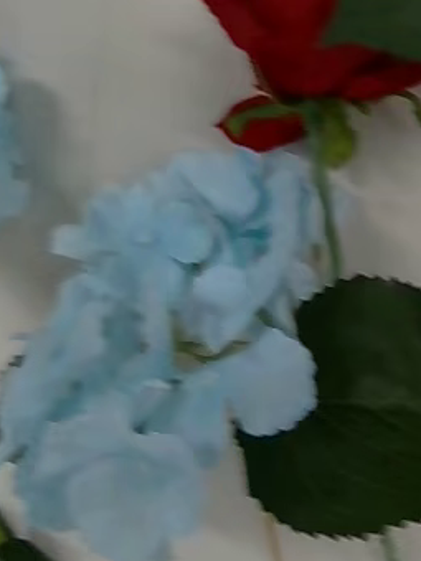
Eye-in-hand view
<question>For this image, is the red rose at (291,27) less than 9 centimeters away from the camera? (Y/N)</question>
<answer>N</answer>
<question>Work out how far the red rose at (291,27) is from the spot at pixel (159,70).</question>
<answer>11.2 centimeters</answer>
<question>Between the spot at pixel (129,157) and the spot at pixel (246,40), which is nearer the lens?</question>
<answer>The spot at pixel (246,40)</answer>
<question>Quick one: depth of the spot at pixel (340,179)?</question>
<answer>27.4 centimeters</answer>
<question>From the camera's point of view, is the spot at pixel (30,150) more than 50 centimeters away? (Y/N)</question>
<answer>N</answer>
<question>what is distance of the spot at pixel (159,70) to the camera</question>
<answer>30.1 centimeters</answer>
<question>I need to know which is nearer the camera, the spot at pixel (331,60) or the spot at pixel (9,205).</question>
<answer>The spot at pixel (331,60)</answer>
